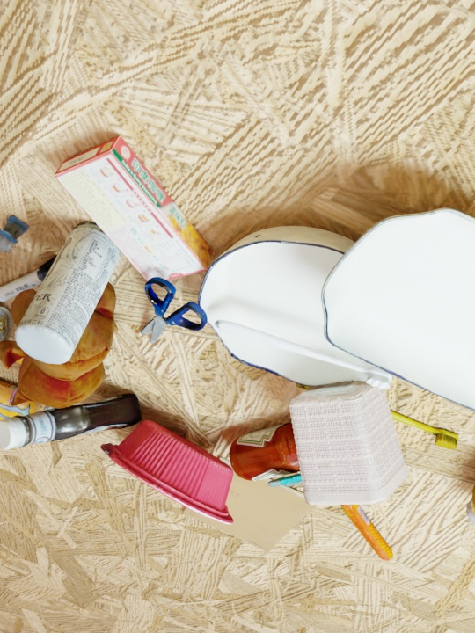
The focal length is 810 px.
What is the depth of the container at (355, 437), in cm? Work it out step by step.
Opposite edges: (347, 384), (347, 504)
Real size across the line of sight ~ 12.4 cm
Size in the image = 504 - 384 = 120 px
Depth = focal length * real size / size in the image = 810 * 12.4 / 120 = 83.7 cm
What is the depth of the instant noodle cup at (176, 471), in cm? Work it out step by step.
Opposite edges: (101, 445), (232, 521)
Real size across the line of sight ~ 19.5 cm
Size in the image = sqrt((232 - 101)**2 + (521 - 445)**2) = 151 px
Depth = focal length * real size / size in the image = 810 * 19.5 / 151 = 104.6 cm
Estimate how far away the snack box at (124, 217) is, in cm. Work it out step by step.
Opposite edges: (81, 152), (186, 277)
Real size across the line of sight ~ 15.6 cm
Size in the image = sqrt((186 - 81)**2 + (277 - 152)**2) = 163 px
Depth = focal length * real size / size in the image = 810 * 15.6 / 163 = 77.5 cm
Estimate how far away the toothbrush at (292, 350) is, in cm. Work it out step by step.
Opposite edges: (215, 330), (388, 387)
Real size across the line of sight ~ 17.8 cm
Size in the image = sqrt((388 - 215)**2 + (387 - 330)**2) = 182 px
Depth = focal length * real size / size in the image = 810 * 17.8 / 182 = 79.2 cm
